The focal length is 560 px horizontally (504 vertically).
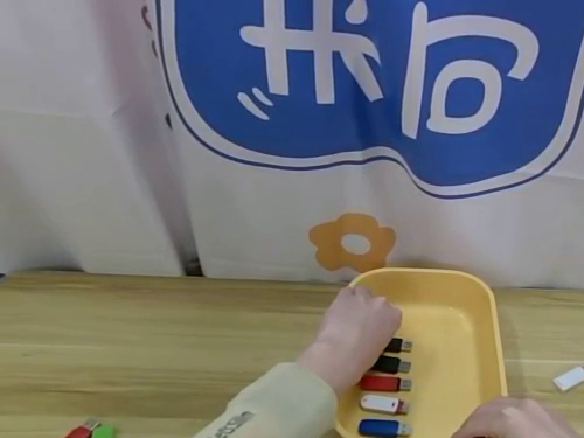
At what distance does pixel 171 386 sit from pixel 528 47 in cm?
50.2

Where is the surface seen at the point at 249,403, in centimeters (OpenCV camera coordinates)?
(-3.0, 14.1, 39.7)

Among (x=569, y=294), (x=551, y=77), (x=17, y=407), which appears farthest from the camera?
(x=569, y=294)

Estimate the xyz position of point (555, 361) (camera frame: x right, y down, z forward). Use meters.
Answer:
(0.287, 0.175, 0.568)

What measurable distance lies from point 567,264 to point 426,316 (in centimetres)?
20.6

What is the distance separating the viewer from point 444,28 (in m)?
0.478

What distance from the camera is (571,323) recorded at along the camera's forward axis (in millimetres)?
617

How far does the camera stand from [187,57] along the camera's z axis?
21.02 inches

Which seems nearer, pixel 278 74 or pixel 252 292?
pixel 278 74

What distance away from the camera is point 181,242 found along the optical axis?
74.4 centimetres

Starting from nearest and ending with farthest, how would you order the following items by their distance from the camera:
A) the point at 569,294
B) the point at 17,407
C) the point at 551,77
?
the point at 551,77 → the point at 17,407 → the point at 569,294

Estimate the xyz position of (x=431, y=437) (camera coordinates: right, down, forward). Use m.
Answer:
(0.126, 0.231, 0.502)

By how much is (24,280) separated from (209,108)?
362mm

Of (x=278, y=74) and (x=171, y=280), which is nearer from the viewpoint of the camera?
(x=278, y=74)

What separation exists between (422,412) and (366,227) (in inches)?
9.46

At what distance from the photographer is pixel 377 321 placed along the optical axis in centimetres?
51.5

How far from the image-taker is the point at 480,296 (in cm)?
59.7

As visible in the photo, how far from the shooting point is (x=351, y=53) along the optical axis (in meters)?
0.532

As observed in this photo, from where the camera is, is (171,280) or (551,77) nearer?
(551,77)

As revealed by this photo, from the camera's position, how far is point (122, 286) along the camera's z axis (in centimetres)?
73.3

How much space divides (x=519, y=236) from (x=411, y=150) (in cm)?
18.2

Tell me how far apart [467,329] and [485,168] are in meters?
0.201

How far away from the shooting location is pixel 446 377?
56.1 cm
